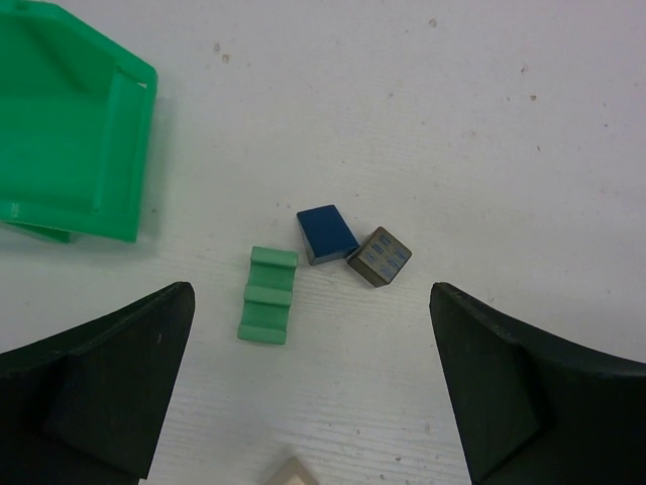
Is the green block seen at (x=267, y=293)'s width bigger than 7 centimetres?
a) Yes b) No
b
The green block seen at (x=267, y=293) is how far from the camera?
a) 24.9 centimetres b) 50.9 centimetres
a
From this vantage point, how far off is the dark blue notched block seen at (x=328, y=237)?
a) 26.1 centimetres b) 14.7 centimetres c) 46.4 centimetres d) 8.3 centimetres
a
